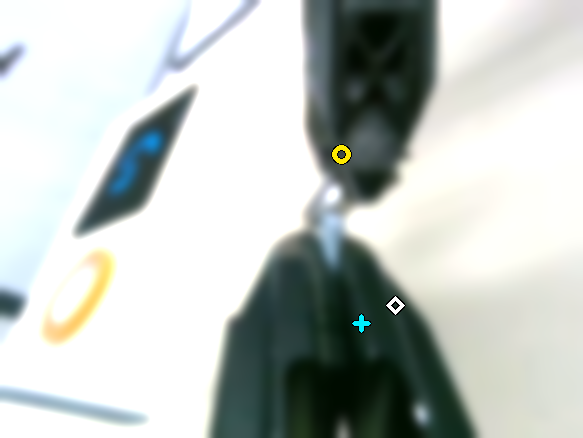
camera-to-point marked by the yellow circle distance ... 8.1 cm
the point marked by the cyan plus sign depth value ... 6.0 cm
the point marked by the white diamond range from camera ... 6.4 cm
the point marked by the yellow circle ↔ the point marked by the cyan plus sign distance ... 3.8 cm
